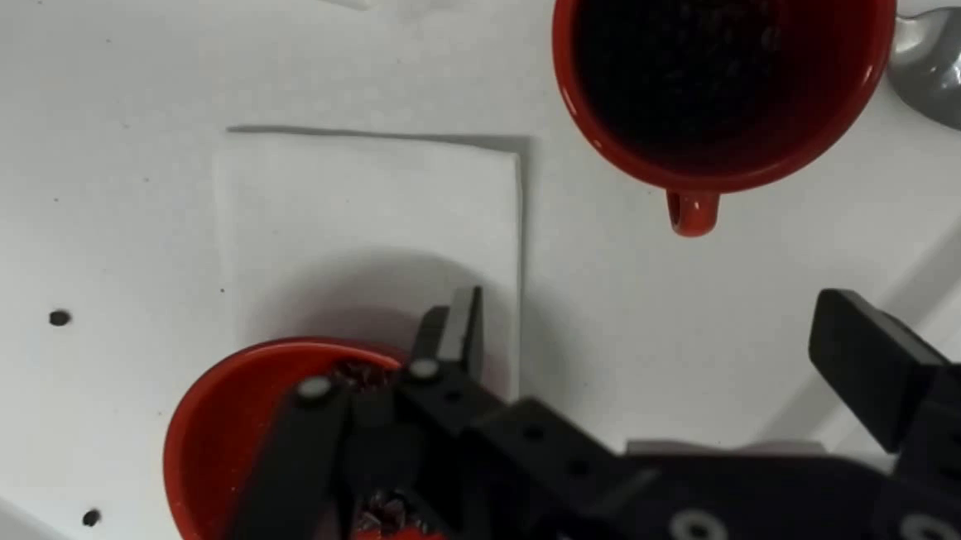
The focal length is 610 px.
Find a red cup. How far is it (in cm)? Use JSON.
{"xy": [828, 102], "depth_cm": 18.5}
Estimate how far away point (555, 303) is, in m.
0.288
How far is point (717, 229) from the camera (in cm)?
26.8
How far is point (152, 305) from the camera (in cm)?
31.7
